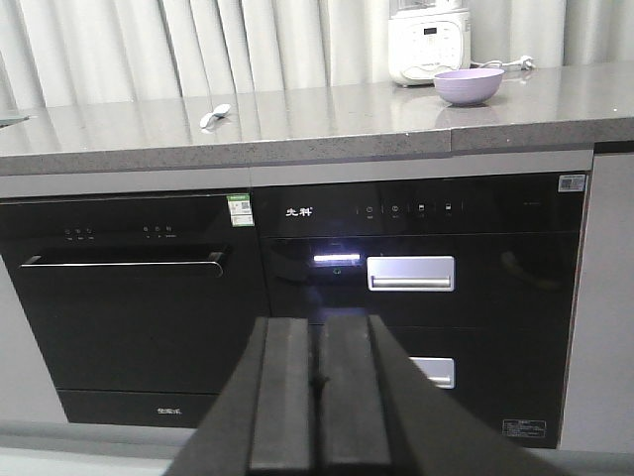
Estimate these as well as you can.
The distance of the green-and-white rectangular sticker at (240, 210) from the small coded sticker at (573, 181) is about 59.2 centimeters.
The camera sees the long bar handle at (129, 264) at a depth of 100.1 centimeters.
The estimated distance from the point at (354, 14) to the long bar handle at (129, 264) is 89.8 centimeters.
